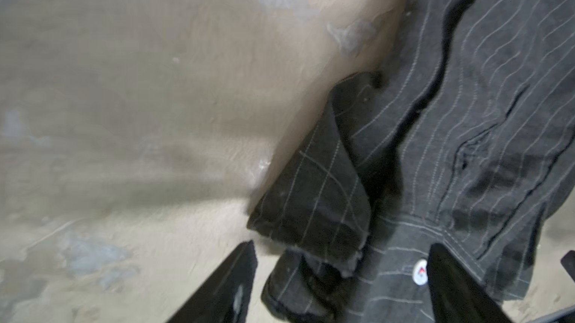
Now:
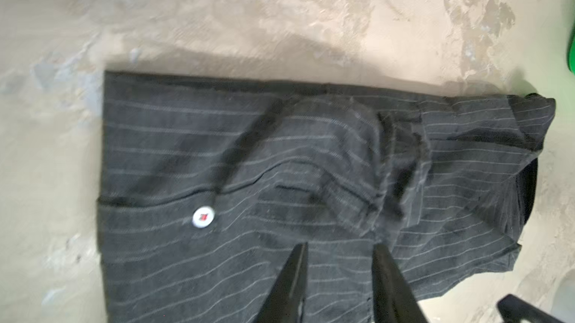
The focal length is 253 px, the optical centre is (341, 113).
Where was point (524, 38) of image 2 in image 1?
out of view
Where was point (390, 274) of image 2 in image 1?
on the gripper
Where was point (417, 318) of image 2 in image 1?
on the gripper
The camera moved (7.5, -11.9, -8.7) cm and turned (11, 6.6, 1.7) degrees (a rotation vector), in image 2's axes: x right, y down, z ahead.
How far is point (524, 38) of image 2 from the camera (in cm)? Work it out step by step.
Match in image 1: out of view, so can't triangulate
Estimated depth ≈ 33.1 cm
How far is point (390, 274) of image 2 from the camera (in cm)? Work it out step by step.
Match in image 1: it moves with the camera, so can't triangulate
Estimated depth ≈ 7.5 cm
